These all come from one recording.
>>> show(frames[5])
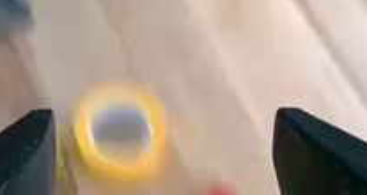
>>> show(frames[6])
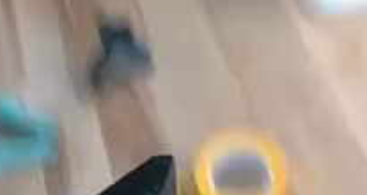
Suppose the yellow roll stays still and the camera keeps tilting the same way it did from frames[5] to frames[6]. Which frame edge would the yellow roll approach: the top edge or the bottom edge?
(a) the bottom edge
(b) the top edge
(a)
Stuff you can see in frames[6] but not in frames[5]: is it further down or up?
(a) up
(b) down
(a)
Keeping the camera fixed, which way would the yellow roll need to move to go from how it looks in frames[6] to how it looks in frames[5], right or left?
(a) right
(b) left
(b)
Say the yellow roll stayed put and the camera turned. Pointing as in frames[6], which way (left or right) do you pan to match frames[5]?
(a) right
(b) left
(a)
